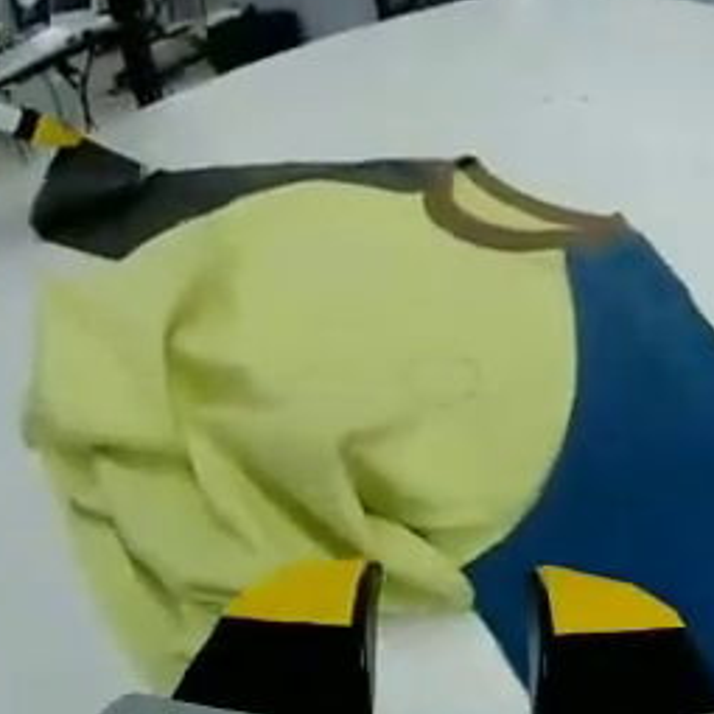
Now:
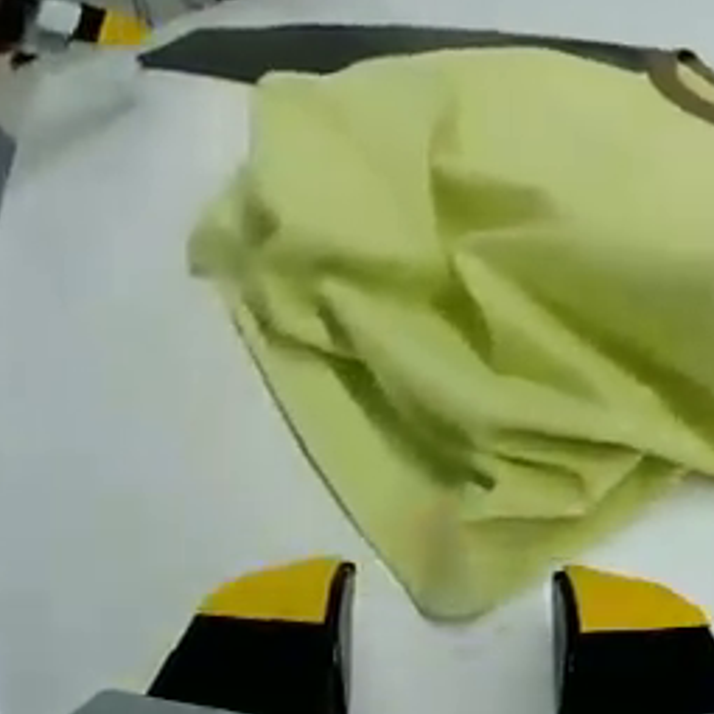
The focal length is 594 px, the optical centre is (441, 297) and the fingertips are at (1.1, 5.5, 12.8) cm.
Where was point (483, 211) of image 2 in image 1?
[211, 386]
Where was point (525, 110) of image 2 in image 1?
[287, 263]
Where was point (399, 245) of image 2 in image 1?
[141, 429]
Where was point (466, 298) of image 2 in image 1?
[194, 471]
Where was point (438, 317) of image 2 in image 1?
[180, 486]
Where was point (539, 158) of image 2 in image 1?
[272, 323]
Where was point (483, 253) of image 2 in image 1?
[205, 431]
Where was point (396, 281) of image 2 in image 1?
[150, 457]
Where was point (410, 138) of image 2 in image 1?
[150, 327]
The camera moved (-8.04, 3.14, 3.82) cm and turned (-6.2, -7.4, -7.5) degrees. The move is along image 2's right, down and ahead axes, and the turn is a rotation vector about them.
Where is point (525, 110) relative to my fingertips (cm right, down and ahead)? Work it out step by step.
Match in image 1: (287, 263)
Lens distortion: small
Without the rotation = (287, 263) rotated by (6.2, 7.4, 7.5) degrees = (375, 185)
Shift in x = 375 - 525 = -150 px
Pixels from centre = 375 - 441 = -66 px
Depth = (focal length * move right - pixels from centre * move ahead) / shift = (594 * (-8.04) - (-66) * 3.82) / (-150) = (-4775.76 - (-252.12)) / (-150) = -4523.64 / (-150) = 30.2 cm
Right of the camera ≈ 4.4 cm
Down from the camera ≈ -9.9 cm
From the fingertips = (right, down, depth) - fingertips = (4.4, -9.9, 30.2) - (1.1, 5.5, 12.8) = (3.3, -15.4, 17.4) cm
Between the fingers? no
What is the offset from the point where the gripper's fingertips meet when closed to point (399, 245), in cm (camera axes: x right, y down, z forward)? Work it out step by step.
Match in image 1: (141, 429)
Lens distortion: too large to triangulate
Estimated depth ≈ 18.9 cm
Right of the camera = (x - centre x) * depth / focal length = (399 - 441) * 18.9 / 594 = -1.3 cm
Down from the camera = (y - centre y) * depth / focal length = (245 - 297) * 18.9 / 594 = -1.7 cm
From the fingertips = (right, down, depth) - fingertips = (-1.3, -1.7, 18.9) - (1.1, 5.5, 12.8) = (-2.4, -7.2, 6.1) cm
Between the fingers? no
